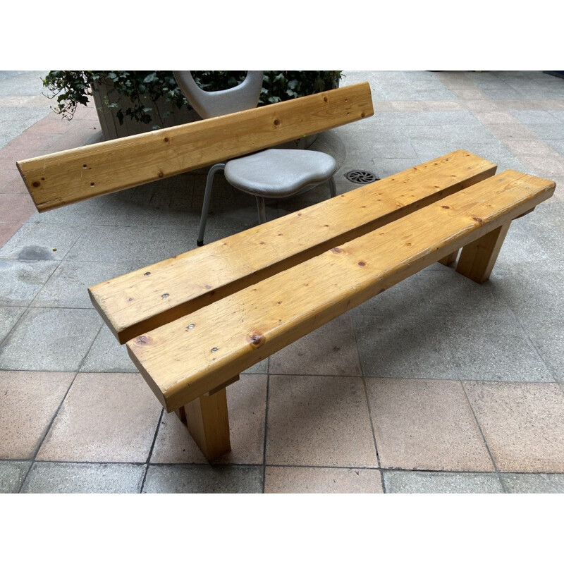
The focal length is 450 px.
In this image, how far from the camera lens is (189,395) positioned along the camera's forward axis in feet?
3.80

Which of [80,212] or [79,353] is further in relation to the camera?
[80,212]

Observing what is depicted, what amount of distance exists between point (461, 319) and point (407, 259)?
2.56 ft

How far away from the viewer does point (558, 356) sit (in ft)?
6.57

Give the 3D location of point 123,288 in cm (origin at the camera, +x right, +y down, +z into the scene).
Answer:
(-51, 2, 144)

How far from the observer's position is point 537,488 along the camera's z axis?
152 cm

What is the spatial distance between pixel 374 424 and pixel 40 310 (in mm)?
1666

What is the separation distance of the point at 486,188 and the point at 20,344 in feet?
7.38

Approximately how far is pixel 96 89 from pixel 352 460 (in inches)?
119

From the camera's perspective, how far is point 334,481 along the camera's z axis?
1.54m

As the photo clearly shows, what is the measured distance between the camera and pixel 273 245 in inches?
66.2

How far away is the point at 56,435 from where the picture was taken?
65.5 inches

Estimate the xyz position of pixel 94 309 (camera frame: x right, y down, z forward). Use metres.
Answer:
(-0.92, 0.14, 2.20)

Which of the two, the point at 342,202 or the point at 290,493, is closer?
the point at 290,493

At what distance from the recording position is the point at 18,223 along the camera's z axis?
2906mm

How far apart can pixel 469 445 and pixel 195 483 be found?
988 millimetres

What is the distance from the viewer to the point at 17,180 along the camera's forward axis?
342 cm

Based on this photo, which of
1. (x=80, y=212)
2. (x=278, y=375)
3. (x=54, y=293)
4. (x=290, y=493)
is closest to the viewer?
(x=290, y=493)

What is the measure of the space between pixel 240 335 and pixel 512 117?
4.68 meters

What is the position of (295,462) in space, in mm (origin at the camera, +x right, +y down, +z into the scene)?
(49, 640, 1593)

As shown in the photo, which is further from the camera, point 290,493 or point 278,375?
point 278,375

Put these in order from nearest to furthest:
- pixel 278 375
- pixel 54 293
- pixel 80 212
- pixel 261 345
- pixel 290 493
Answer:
1. pixel 261 345
2. pixel 290 493
3. pixel 278 375
4. pixel 54 293
5. pixel 80 212

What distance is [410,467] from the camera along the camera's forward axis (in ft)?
5.16
